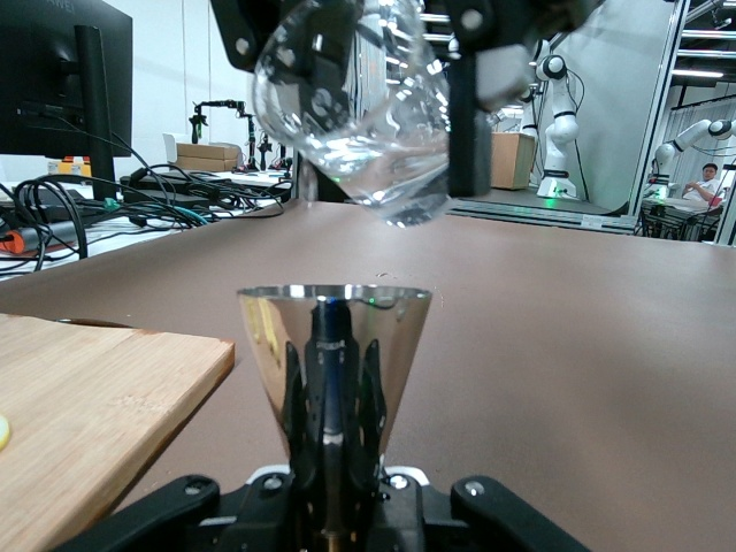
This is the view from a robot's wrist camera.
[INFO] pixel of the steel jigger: (x=334, y=357)
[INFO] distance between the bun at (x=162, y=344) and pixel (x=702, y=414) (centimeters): not found
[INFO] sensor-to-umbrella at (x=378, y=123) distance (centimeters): not in this picture
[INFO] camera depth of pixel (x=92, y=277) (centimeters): 48.8
